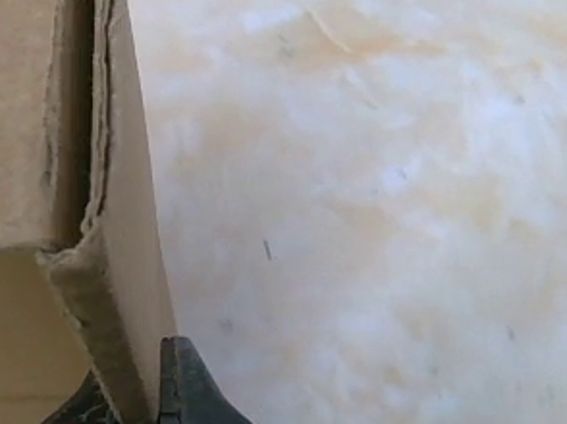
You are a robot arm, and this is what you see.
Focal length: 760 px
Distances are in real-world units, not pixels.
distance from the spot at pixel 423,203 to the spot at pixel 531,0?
4.0 inches
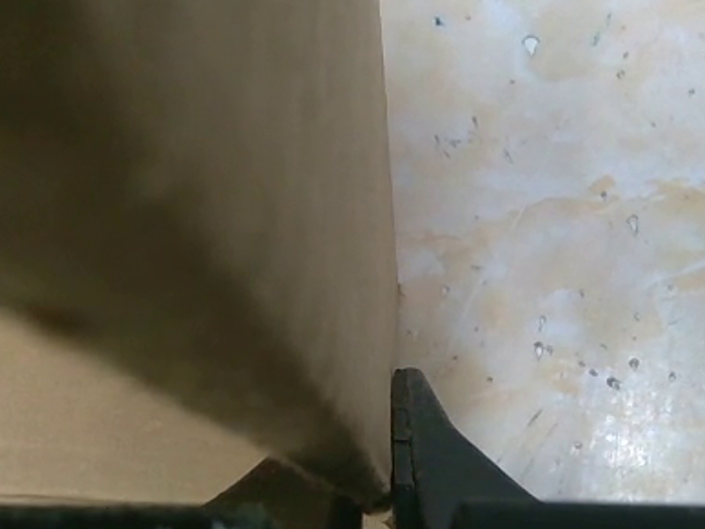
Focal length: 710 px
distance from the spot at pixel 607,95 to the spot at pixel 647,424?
3.5 inches
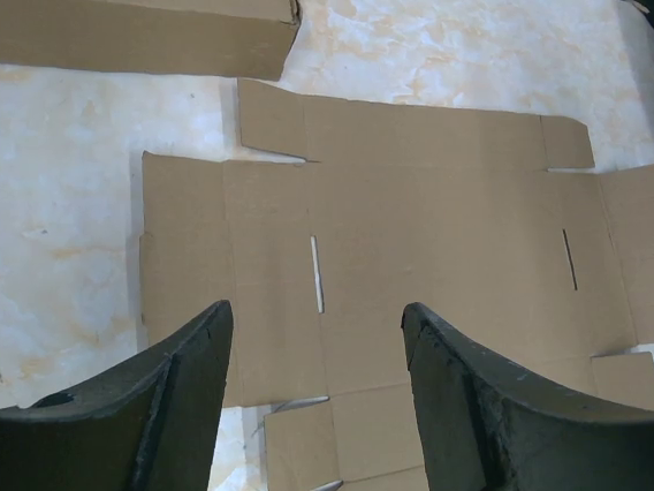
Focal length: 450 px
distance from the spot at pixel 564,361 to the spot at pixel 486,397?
15.0 inches
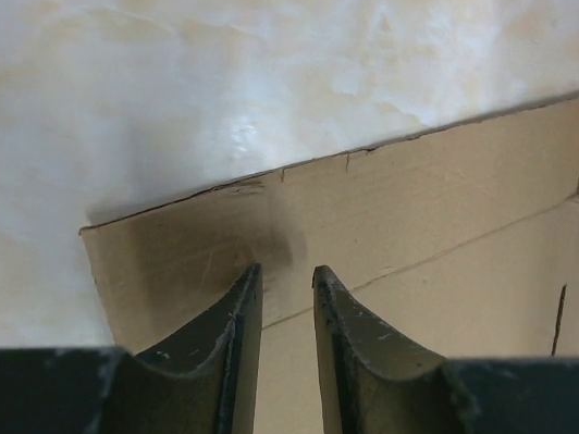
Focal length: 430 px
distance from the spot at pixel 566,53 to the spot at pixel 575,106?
1.1 inches
